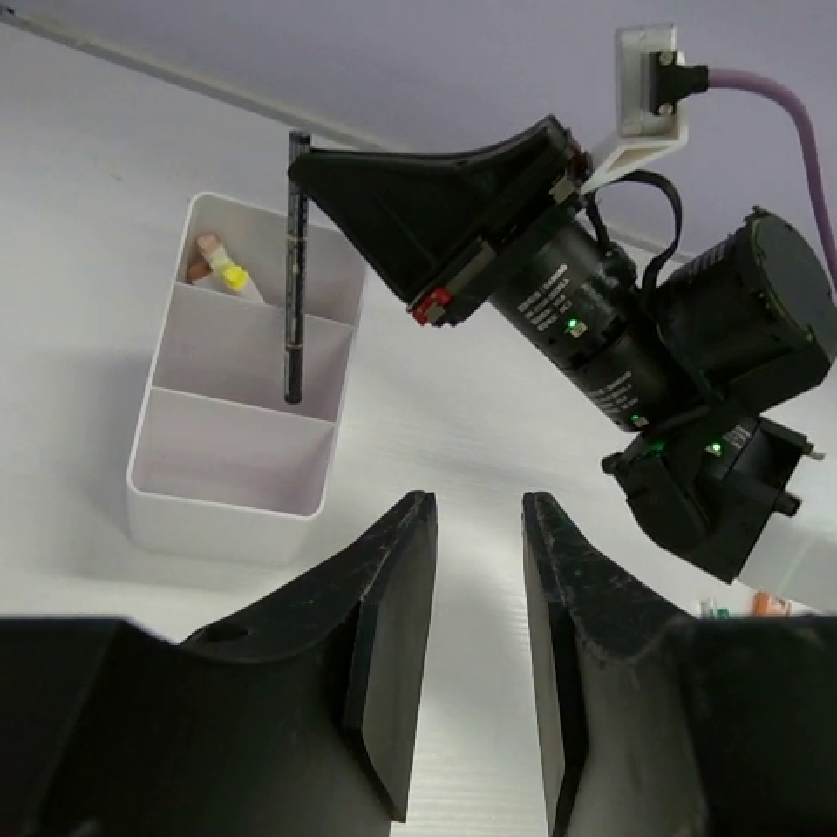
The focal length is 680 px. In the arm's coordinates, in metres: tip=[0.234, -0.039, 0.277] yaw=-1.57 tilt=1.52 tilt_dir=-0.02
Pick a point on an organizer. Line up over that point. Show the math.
Organizer: pixel (229, 466)
Where the gripper would land: (281, 743)
Error right in the picture ≈ -0.059 m
Error up in the picture ≈ 0.136 m
Picture right, in the arm's axes = (cos(yaw), sin(yaw)) = (cos(-1.57), sin(-1.57)) = (0.001, -1.000)
Picture up, in the arm's axes = (-sin(yaw), cos(yaw)) = (1.000, 0.001)
Move = error right × picture right + error up × picture up = -0.059 × (0.001, -1.000) + 0.136 × (1.000, 0.001) = (0.136, 0.059) m
New position = tip + move = (0.234, -0.039) + (0.136, 0.059) = (0.370, 0.020) m
Distance to move = √(0.136² + 0.059²) = 0.148 m
Lined up to begin with (within 0.02 m)? 0.148 ≥ 0.02, so no
